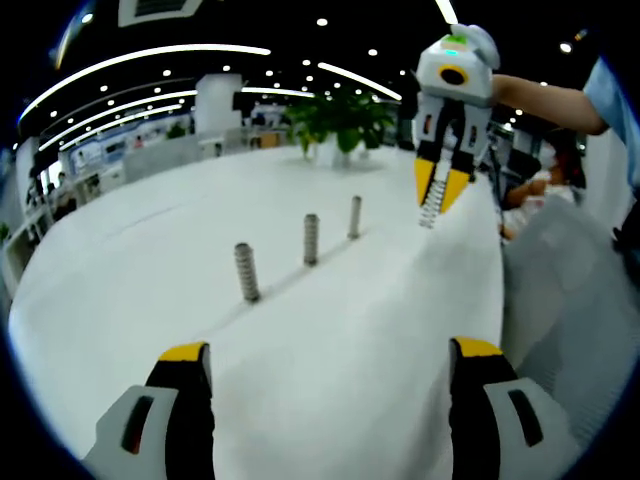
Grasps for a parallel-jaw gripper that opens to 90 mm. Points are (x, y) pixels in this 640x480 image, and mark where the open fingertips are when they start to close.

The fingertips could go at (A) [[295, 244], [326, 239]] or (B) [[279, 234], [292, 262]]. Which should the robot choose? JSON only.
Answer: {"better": "A", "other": "misses"}

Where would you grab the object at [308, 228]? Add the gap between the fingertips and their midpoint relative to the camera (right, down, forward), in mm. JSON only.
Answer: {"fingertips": [[301, 230], [322, 255]], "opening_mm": 55, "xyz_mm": [-16, -3, 226]}

